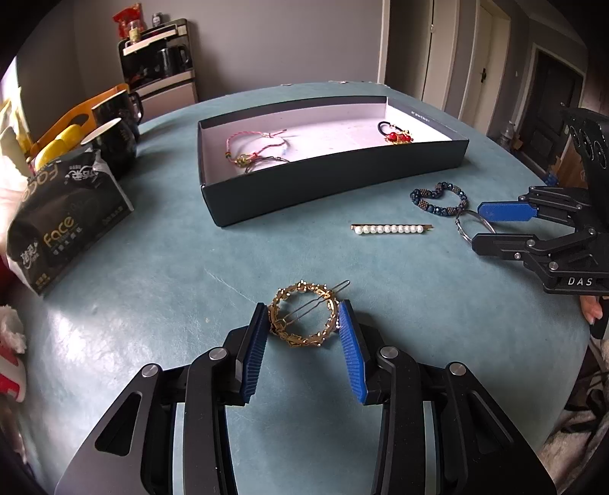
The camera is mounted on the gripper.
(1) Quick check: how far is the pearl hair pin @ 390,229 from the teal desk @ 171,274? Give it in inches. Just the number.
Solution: 6.5
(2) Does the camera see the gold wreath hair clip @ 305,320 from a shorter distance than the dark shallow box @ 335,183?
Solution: Yes
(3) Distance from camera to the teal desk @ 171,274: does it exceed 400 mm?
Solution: No
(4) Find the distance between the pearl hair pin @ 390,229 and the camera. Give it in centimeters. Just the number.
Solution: 16.8
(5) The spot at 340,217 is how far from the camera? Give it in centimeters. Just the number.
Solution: 17.9
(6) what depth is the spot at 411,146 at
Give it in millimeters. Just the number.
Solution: 185
